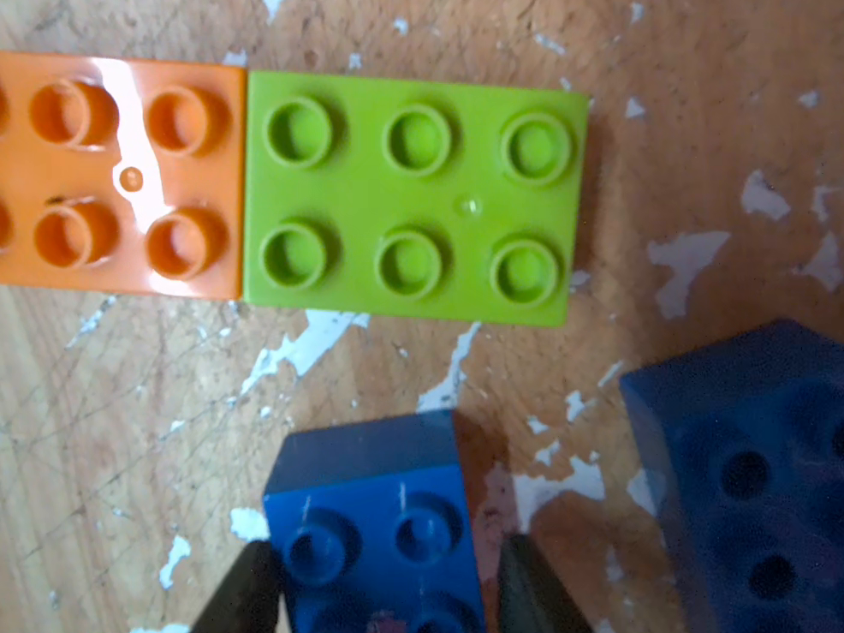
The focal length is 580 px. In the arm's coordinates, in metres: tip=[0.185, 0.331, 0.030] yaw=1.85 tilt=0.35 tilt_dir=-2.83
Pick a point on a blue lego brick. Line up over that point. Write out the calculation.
Blue lego brick: at (365, 492)
Going straight down, the gripper lands at: (395, 573)
Offset right in the picture: about -0.005 m
Offset up in the picture: about 0.017 m
Picture right, in the arm's axes = (cos(yaw), sin(yaw)) = (cos(1.85), sin(1.85)) = (-0.276, 0.961)
Picture up, in the arm's axes = (-sin(yaw), cos(yaw)) = (-0.961, -0.276)
Move = offset right * picture right + offset up * picture up = -0.005 * (-0.276, 0.961) + 0.017 * (-0.961, -0.276) = (-0.015, -0.009) m
New position = tip + move = (0.185, 0.331) + (-0.015, -0.009) = (0.170, 0.322) m
Length of the move = sqrt((-0.015)^2 + (-0.009)^2) = 0.017 m
Lined up before the move (within 0.02 m)? 0.017 < 0.02, so yes
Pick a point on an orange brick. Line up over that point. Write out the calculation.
Orange brick: at (79, 160)
Going straight down, the gripper lands at: (395, 573)
Offset right in the picture: about -0.048 m
Offset up in the picture: about 0.063 m
Picture right, in the arm's axes = (cos(yaw), sin(yaw)) = (cos(1.85), sin(1.85)) = (-0.276, 0.961)
Picture up, in the arm's axes = (-sin(yaw), cos(yaw)) = (-0.961, -0.276)
Move = offset right * picture right + offset up * picture up = -0.048 * (-0.276, 0.961) + 0.063 * (-0.961, -0.276) = (-0.047, -0.064) m
New position = tip + move = (0.185, 0.331) + (-0.047, -0.064) = (0.138, 0.267) m
Length of the move = sqrt((-0.047)^2 + (-0.064)^2) = 0.079 m
Lined up before the move (within 0.02 m)? 0.079 >= 0.02, so no
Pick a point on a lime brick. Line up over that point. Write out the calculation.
Lime brick: at (410, 182)
Going straight down, the gripper lands at: (395, 573)
Offset right in the picture: about 0.002 m
Offset up in the picture: about 0.060 m
Picture right, in the arm's axes = (cos(yaw), sin(yaw)) = (cos(1.85), sin(1.85)) = (-0.276, 0.961)
Picture up, in the arm's axes = (-sin(yaw), cos(yaw)) = (-0.961, -0.276)
Move = offset right * picture right + offset up * picture up = 0.002 * (-0.276, 0.961) + 0.060 * (-0.961, -0.276) = (-0.058, -0.015) m
New position = tip + move = (0.185, 0.331) + (-0.058, -0.015) = (0.127, 0.316) m
Length of the move = sqrt((-0.058)^2 + (-0.015)^2) = 0.060 m
Lined up before the move (within 0.02 m)? 0.060 >= 0.02, so no
